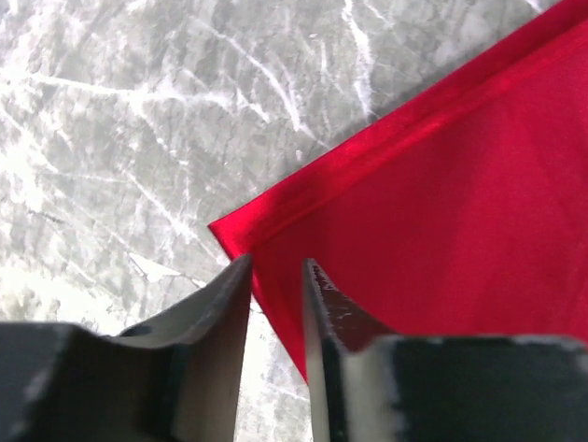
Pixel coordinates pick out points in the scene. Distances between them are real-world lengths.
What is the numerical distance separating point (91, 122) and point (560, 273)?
239 mm

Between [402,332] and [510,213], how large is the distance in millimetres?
73

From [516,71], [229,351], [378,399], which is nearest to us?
[378,399]

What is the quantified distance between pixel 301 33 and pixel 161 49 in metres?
0.071

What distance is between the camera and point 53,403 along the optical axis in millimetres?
33

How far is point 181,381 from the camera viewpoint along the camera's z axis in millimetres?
58

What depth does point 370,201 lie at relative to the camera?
170mm

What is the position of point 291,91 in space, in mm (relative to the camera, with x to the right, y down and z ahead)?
(-1, -62, 175)

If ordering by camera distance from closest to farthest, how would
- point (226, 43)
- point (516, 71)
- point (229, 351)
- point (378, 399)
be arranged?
point (378, 399)
point (229, 351)
point (516, 71)
point (226, 43)

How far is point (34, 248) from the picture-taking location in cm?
19.7

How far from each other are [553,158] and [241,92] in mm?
145

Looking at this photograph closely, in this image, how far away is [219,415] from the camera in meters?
0.087

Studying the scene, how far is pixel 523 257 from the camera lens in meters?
0.166

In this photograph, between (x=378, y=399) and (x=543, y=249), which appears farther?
(x=543, y=249)

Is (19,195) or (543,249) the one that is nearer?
(543,249)

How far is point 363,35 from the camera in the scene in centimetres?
16.9

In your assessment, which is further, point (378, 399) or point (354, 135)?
point (354, 135)

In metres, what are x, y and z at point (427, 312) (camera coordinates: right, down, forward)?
(0.062, 0.043, 0.170)

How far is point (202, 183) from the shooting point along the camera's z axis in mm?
183

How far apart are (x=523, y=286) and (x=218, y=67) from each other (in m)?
0.177

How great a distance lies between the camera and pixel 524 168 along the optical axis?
0.528ft

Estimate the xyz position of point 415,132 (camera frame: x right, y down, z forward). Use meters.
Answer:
(0.054, -0.039, 0.162)

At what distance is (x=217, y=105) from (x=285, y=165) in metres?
0.045
